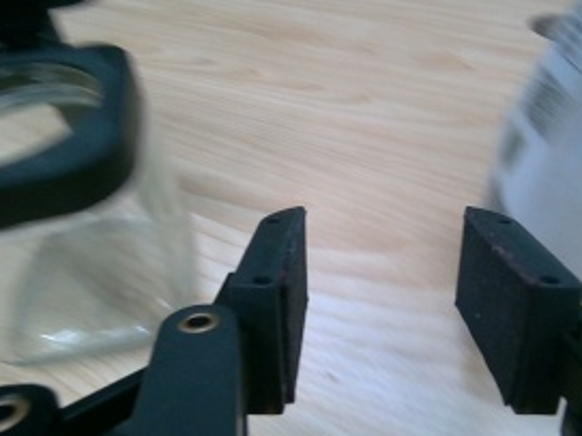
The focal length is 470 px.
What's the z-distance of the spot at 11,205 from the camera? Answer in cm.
Close to 12.1cm.
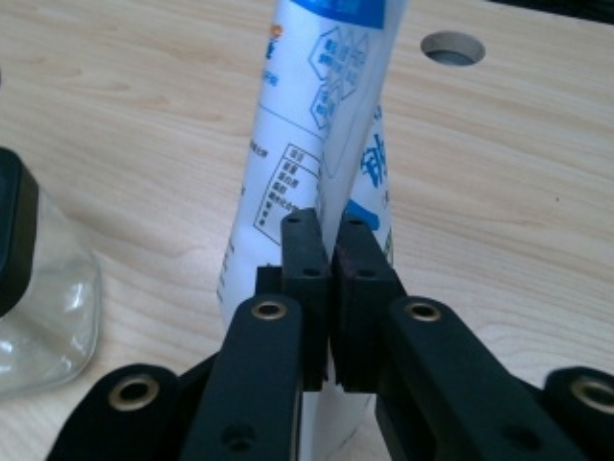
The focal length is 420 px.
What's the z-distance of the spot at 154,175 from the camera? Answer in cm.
Close to 25.8cm.
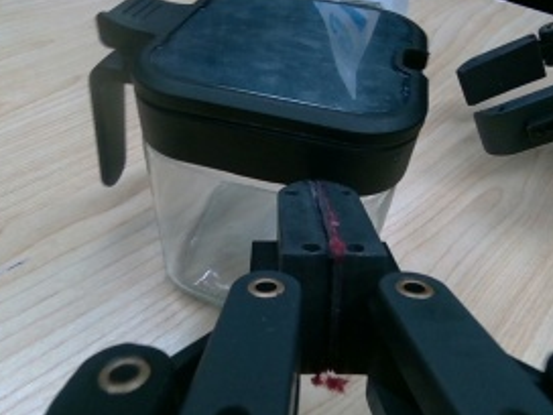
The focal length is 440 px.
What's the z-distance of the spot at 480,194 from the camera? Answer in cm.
Close to 21.4cm.
